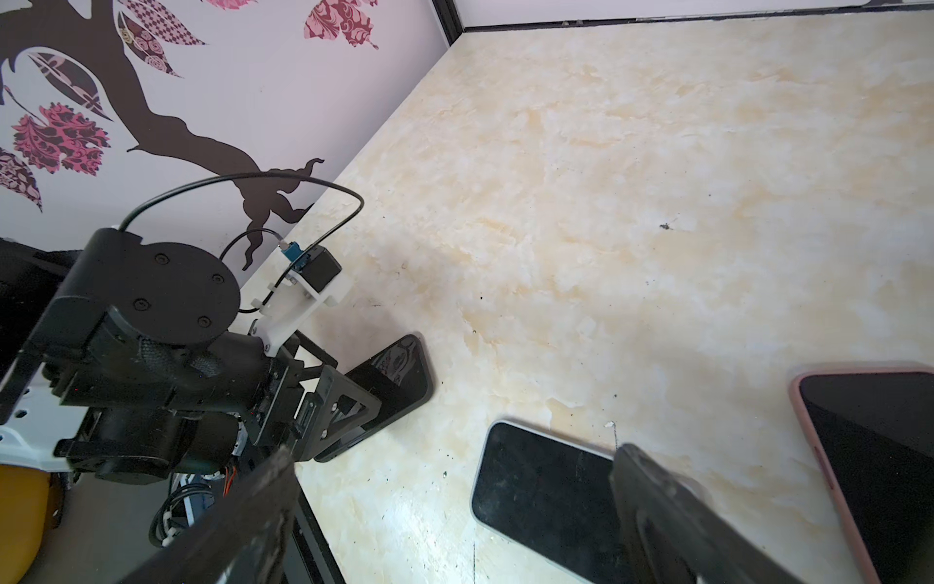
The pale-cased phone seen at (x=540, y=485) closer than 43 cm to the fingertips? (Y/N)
Y
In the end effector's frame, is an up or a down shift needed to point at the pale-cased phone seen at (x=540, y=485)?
down
